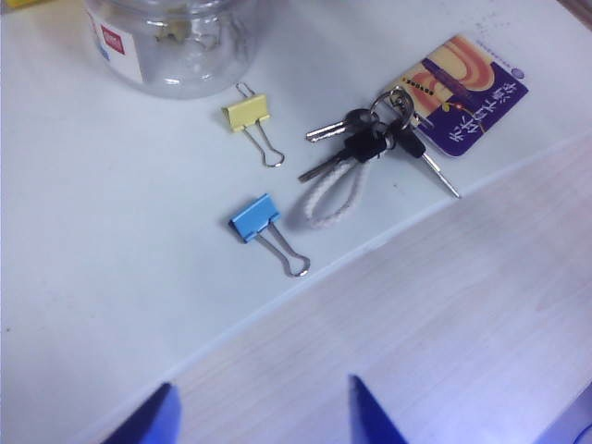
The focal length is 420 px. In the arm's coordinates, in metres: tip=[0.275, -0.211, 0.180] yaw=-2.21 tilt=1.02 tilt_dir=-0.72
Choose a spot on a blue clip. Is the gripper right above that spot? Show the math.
Blue clip: at (257, 216)
Going straight down, the gripper lands at: (243, 432)
Gap right in the picture ≈ -0.004 m
Gap up in the picture ≈ 0.101 m
Picture right, in the arm's axes = (cos(yaw), sin(yaw)) = (cos(-2.21), sin(-2.21)) = (-0.597, -0.803)
Picture up, in the arm's axes = (-sin(yaw), cos(yaw)) = (0.803, -0.597)
Move = gap right × picture right + gap up × picture up = -0.004 × (-0.597, -0.803) + 0.101 × (0.803, -0.597) = (0.083, -0.057) m
Goal = tip + move = (0.275, -0.211) + (0.083, -0.057) = (0.358, -0.268) m
Distance to move = √(0.083² + (-0.057)²) = 0.101 m
Lined up (within 0.02 m)? 0.101 ≥ 0.02, so no
